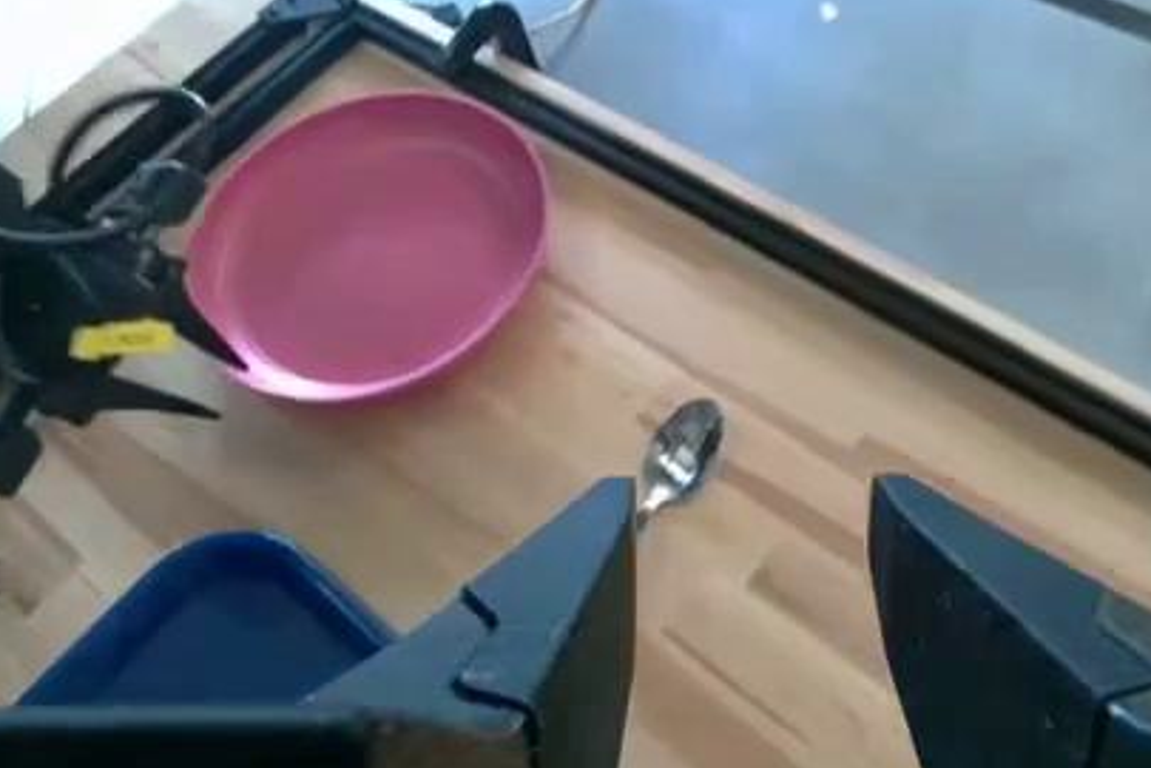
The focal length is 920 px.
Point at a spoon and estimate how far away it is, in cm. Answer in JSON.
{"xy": [689, 439], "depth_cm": 53.0}
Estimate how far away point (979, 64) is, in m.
1.799
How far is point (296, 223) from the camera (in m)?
0.660
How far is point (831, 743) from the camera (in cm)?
46.3
